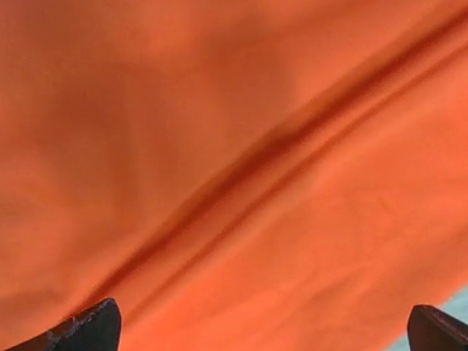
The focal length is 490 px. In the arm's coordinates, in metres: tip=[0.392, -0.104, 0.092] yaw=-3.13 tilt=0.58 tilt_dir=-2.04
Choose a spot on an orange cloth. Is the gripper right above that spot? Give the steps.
Orange cloth: pixel (271, 148)
Going straight down, the gripper lands at: (222, 236)
Error right in the image ≈ 0.021 m
Error up in the image ≈ 0.038 m
Image right, in the arm's axes = (cos(yaw), sin(yaw)) = (cos(-3.13), sin(-3.13)) = (-1.000, -0.012)
Image up, in the arm's axes = (-sin(yaw), cos(yaw)) = (0.012, -1.000)
Move = error right * image right + error up * image up = 0.021 * (-1.000, -0.012) + 0.038 * (0.012, -1.000) = (-0.021, -0.038) m
Target = tip + move = (0.392, -0.104) + (-0.021, -0.038) = (0.371, -0.142) m
Distance to move = sqrt((-0.021)^2 + (-0.038)^2) = 0.043 m
Lined up (within 0.02 m)? 0.043 >= 0.02, so no
